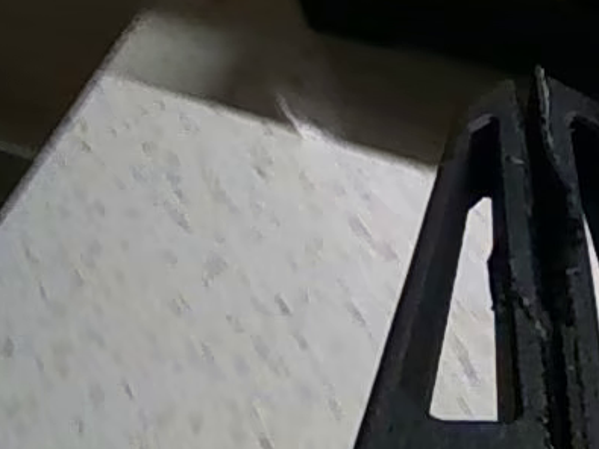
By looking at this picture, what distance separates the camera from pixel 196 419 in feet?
0.861

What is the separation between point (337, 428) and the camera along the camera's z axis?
9.92 inches

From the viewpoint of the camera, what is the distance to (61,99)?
558 mm

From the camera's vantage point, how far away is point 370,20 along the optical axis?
29.5cm

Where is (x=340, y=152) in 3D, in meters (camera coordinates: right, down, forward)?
(0.013, -0.021, 0.291)

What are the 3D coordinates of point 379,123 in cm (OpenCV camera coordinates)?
(2.5, -3.0, 29.2)

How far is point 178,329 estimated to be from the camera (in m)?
0.276

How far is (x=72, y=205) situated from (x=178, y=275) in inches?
1.72

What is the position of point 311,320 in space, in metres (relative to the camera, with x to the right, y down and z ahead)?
(0.004, 0.025, 0.267)

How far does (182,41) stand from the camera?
1.068ft

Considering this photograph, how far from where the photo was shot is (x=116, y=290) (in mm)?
287

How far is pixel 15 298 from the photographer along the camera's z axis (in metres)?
0.294

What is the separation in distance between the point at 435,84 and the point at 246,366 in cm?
10.0

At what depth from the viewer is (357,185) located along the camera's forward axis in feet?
0.930
